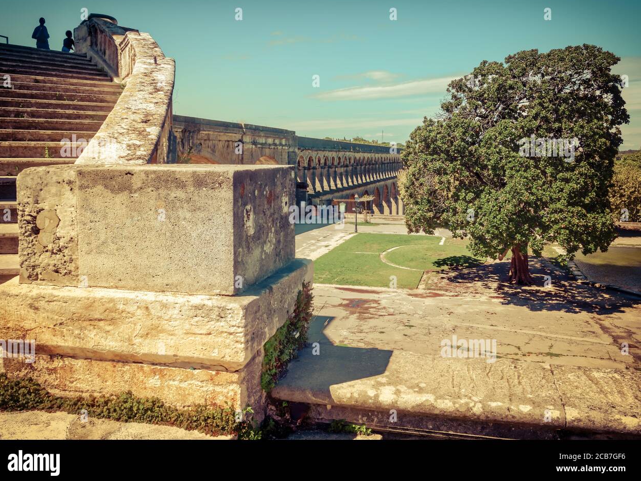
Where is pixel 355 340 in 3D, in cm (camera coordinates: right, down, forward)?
(62, 177, 841)

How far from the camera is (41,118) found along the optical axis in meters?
6.98

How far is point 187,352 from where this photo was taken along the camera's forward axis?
234 centimetres

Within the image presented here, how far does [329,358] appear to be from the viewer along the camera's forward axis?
308 centimetres

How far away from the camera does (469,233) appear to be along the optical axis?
11569 mm

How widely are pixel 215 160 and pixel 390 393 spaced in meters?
15.6

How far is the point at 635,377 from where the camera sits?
2.68m

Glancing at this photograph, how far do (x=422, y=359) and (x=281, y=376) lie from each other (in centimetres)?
91

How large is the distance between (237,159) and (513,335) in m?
13.2

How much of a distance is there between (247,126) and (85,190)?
1793 centimetres

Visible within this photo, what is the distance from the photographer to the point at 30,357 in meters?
2.56

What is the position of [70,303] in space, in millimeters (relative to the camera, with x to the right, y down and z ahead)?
(-1304, 327, 2460)

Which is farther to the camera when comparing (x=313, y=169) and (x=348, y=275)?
(x=313, y=169)

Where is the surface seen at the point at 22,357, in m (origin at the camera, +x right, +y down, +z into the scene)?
(-1.62, 0.64, 2.57)

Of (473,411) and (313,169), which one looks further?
(313,169)

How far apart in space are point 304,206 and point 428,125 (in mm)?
16392

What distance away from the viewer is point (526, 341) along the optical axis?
8667 mm

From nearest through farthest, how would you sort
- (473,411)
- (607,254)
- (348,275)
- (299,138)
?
1. (473,411)
2. (348,275)
3. (607,254)
4. (299,138)

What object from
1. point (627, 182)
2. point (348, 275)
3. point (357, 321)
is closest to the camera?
point (357, 321)

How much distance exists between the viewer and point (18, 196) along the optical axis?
2.56 metres

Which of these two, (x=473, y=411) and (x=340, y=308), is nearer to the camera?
(x=473, y=411)

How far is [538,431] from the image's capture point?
2.38 meters

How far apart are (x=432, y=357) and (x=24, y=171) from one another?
103 inches
